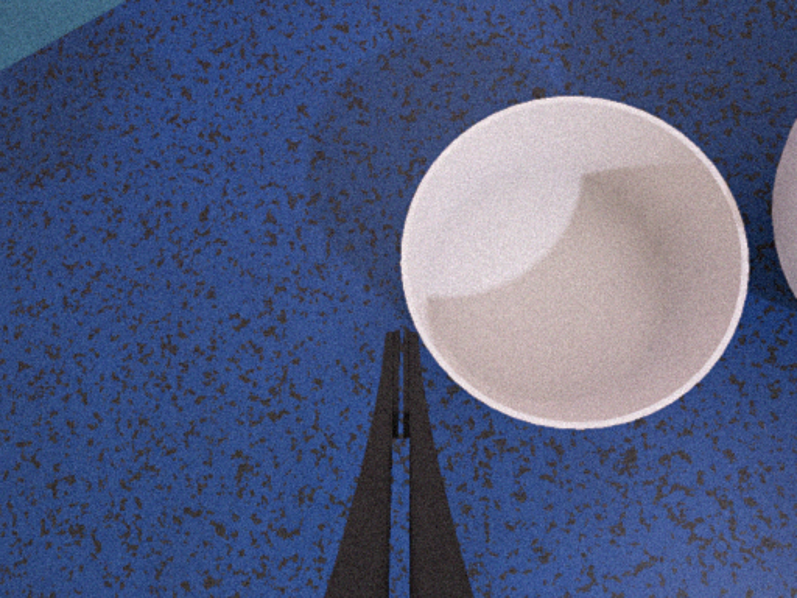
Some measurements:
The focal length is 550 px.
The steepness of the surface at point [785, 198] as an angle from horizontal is 78°.
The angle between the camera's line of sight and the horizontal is 80°.
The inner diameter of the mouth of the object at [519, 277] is 11.9 centimetres.
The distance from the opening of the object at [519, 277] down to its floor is 5.8 centimetres.
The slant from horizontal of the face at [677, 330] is 84°.
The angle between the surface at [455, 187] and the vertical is 5°.
